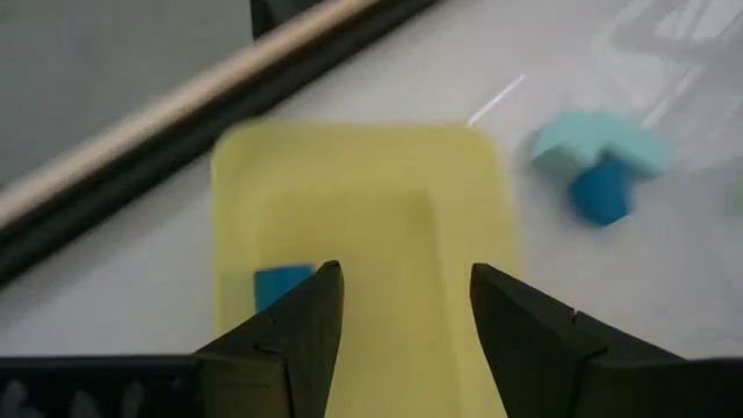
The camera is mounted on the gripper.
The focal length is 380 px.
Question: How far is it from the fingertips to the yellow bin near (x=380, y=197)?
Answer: 125 millimeters.

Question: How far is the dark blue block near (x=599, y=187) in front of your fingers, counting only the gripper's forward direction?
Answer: 133 millimeters.

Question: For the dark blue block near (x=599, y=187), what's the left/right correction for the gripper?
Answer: Right: 133 millimeters.

